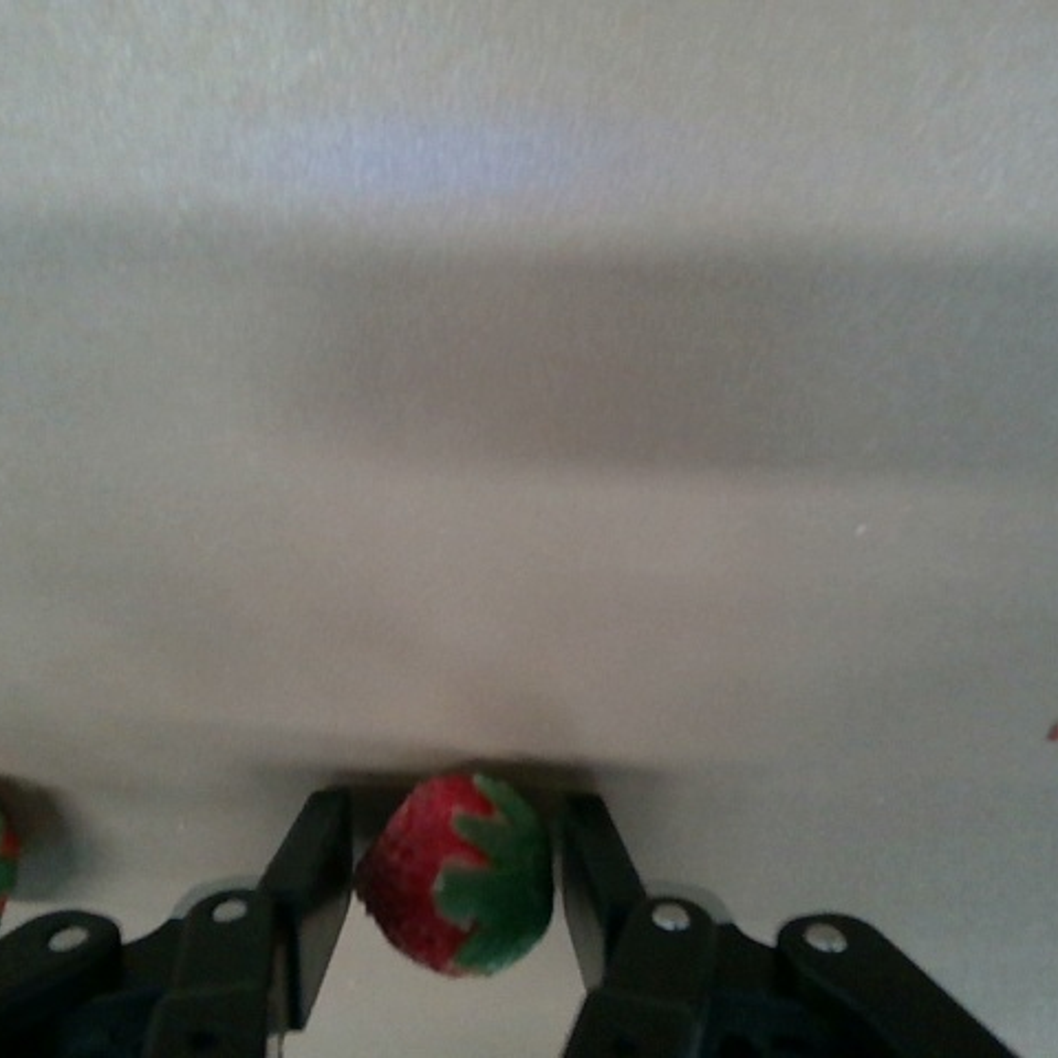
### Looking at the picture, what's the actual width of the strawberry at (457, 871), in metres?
Looks like 0.030 metres.

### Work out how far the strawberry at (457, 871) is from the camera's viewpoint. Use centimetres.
About 13.0 centimetres.

